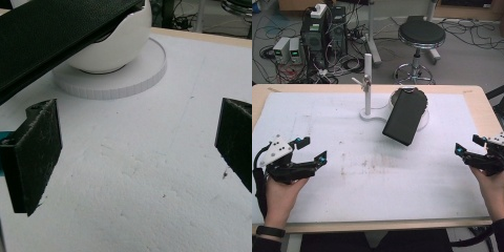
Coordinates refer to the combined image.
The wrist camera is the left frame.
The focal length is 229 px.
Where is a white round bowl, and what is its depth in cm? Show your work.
Pixel: (122, 44)
Edge pixels: (85, 72), (151, 19)
Size in the image = √((151 − 85)² + (72 − 19)²) = 85 px
Physical size ≈ 10.3 cm
Distance = focal length × physical size / size in the image = 229 × 10.3 / 85 = 27.7 cm
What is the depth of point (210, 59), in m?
0.34
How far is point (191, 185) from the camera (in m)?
0.20
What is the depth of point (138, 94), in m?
0.29
